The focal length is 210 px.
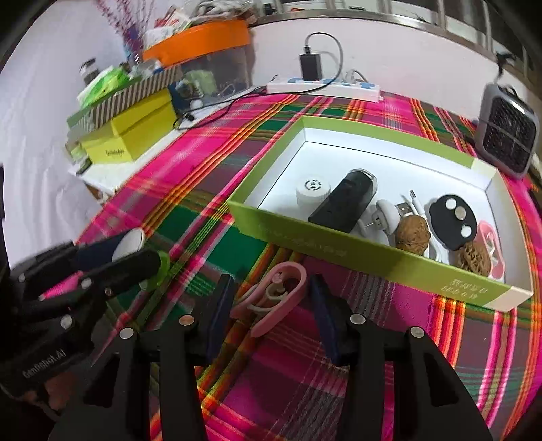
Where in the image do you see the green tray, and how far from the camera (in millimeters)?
(372, 254), 105 millimeters

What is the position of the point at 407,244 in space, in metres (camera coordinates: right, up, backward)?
(0.085, -0.010, -0.109)

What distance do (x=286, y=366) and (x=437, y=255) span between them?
122 millimetres

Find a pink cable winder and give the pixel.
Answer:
(272, 299)

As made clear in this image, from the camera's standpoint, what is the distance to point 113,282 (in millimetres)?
85

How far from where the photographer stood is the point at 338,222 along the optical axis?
13.0cm

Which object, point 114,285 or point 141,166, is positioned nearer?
point 114,285

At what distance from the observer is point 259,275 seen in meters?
0.139

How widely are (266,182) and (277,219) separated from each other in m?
0.062

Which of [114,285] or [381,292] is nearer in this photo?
[114,285]

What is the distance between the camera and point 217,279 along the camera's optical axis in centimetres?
14.2

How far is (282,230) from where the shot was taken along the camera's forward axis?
0.129m

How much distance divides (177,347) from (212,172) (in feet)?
0.661

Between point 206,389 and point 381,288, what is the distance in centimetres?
12.7

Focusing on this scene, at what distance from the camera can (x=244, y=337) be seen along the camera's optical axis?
4.45 inches

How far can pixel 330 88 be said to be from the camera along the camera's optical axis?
0.348m

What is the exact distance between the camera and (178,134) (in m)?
0.344

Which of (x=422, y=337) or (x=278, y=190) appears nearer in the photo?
(x=422, y=337)

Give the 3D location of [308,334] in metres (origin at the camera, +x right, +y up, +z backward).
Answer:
(0.022, -0.062, -0.109)
